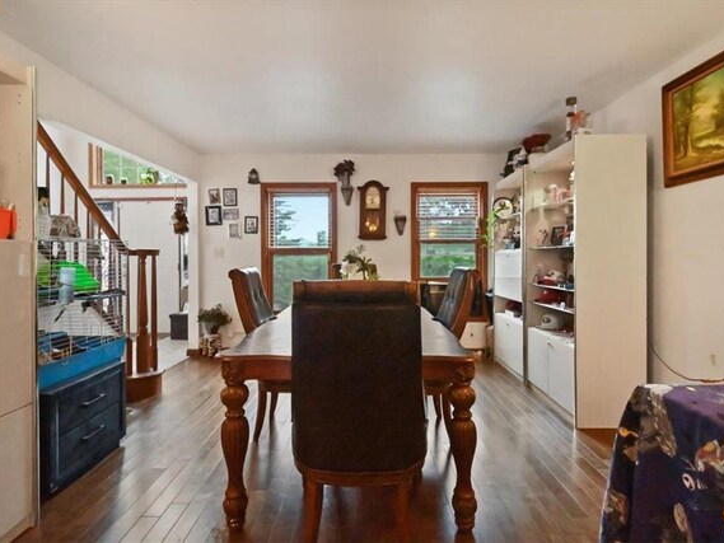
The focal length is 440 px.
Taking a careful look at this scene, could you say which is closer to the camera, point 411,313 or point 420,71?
point 411,313

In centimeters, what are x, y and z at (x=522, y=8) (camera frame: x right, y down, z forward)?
(79, -130, 217)

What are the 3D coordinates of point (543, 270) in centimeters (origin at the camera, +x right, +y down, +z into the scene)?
(164, -1, 395)

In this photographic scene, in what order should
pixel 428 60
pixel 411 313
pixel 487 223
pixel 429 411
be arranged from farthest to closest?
pixel 487 223 > pixel 429 411 > pixel 428 60 > pixel 411 313

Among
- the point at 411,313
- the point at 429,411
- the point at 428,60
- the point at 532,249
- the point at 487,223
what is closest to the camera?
the point at 411,313

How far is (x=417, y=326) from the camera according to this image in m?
1.45

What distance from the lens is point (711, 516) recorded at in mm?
859

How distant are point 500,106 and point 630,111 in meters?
0.94

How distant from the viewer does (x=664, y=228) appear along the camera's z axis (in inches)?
117

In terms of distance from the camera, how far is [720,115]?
2.49 m

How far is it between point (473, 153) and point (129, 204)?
5.07m

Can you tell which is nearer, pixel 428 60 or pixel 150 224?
pixel 428 60

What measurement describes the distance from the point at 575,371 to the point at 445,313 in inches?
38.1

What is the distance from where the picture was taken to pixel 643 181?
295 cm

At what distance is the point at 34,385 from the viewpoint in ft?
5.97

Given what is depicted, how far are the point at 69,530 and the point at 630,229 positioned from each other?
3.48 m

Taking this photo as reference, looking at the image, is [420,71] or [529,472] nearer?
[529,472]

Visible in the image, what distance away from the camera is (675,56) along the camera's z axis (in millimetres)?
2755

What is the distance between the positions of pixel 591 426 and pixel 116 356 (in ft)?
10.1

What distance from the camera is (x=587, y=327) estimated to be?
2949 millimetres

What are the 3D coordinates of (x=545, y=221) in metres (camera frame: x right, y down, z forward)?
(1.66, -0.45, 3.98)

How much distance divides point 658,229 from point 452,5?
6.90 feet

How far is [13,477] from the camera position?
1710 millimetres
